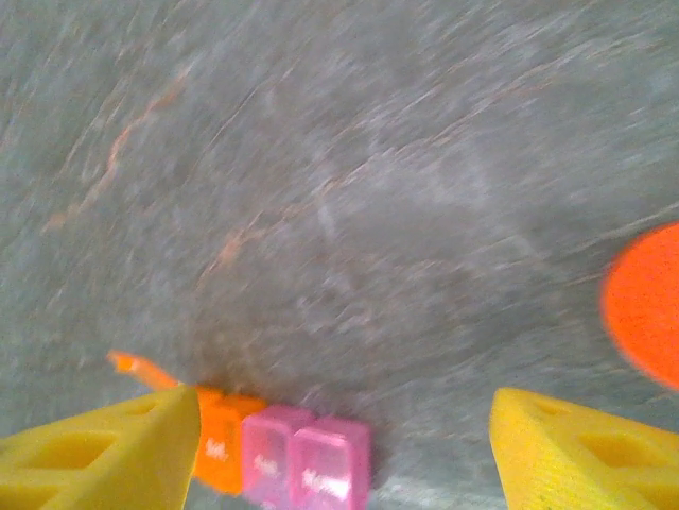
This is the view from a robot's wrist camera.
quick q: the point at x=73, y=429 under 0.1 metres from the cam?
yes

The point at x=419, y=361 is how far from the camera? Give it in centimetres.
Somewhere near 17.3 centimetres.

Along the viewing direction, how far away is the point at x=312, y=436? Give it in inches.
6.8 inches.

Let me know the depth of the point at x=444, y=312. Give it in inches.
6.6 inches, roughly.

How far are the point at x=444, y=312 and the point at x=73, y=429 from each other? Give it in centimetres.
Roughly 13.1 centimetres.

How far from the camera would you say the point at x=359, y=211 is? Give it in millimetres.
Maybe 184 millimetres.

